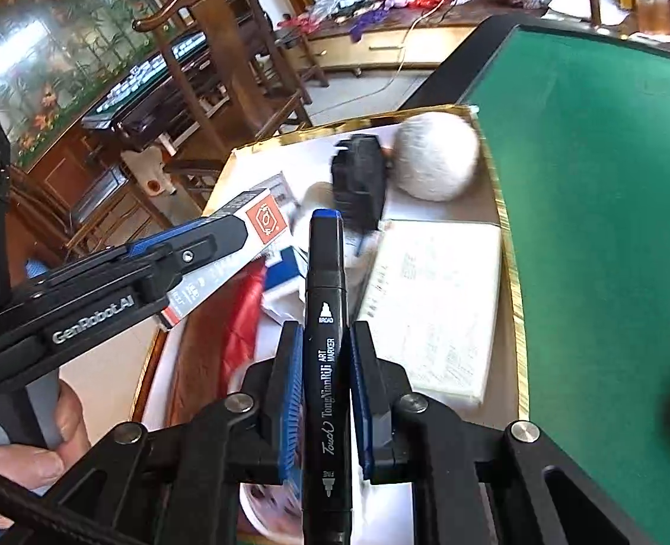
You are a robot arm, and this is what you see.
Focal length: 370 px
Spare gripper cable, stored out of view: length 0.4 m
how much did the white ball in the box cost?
Can't tell from the photo.

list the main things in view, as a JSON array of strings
["black art marker", "two black grippers", "gold-edged box", "whitish ball", "white rectangular box", "small carton", "red wrapper", "hand", "green-topped table", "wooden chairs"]

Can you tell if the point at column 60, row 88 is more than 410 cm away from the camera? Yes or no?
no

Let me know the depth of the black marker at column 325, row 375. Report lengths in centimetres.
10.5

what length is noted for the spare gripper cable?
The spare gripper cable is noted as 0.4 m long.

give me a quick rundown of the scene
A gripper holds an upright art pen over a gold-edged box of assorted items, including a whitish ball and a white rectangular box. A second gripper labelled GenRobot.AI comes in from the left with a small carton at its jaws, and a hand is visible below it. A green-topped table is on the right, with wooden chairs on a tiled floor behind.

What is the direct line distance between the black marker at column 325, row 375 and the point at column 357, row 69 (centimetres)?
227.4

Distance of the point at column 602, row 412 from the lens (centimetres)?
15.1

